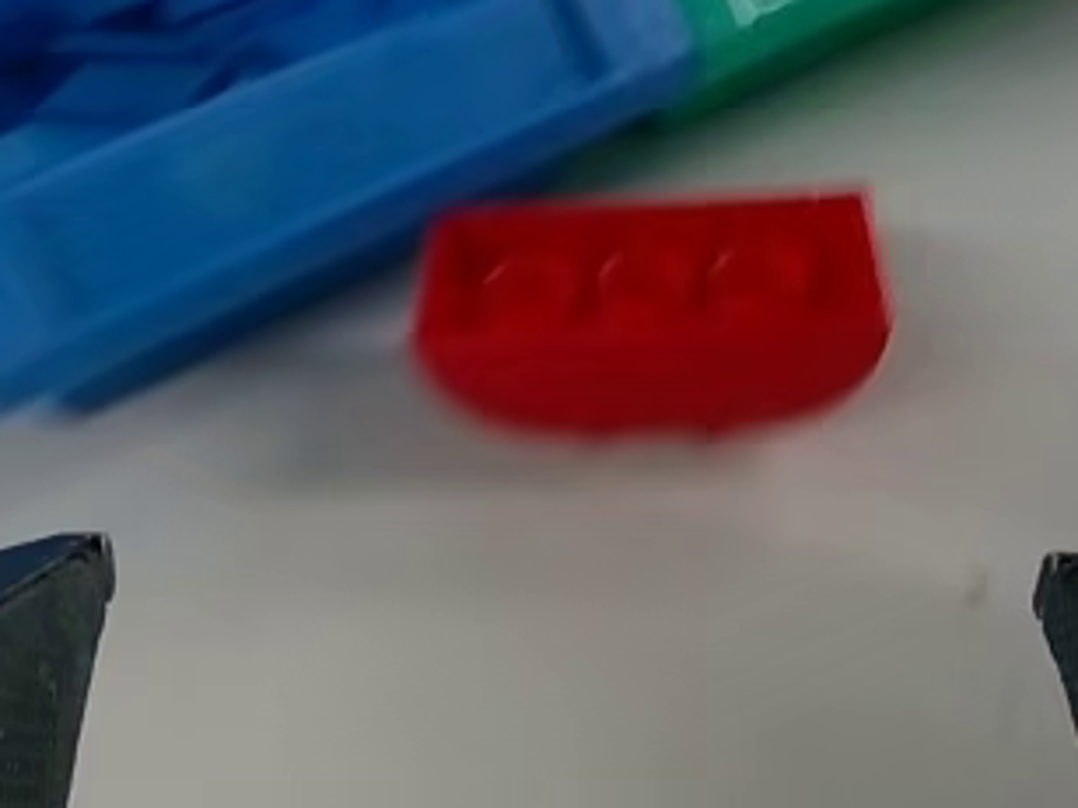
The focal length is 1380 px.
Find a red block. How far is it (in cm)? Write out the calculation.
Location: (712, 316)
Edges: (417, 324), (889, 309)
Apparent span = √((889 - 417)² + (324 - 309)²) = 472 px
True span ≈ 6.2 cm
Depth = focal length · true span / apparent span = 1380 · 6.2 / 472 = 18.1 cm
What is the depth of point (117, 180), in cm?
18.8
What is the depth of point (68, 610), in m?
0.09
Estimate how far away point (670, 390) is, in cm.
18.5
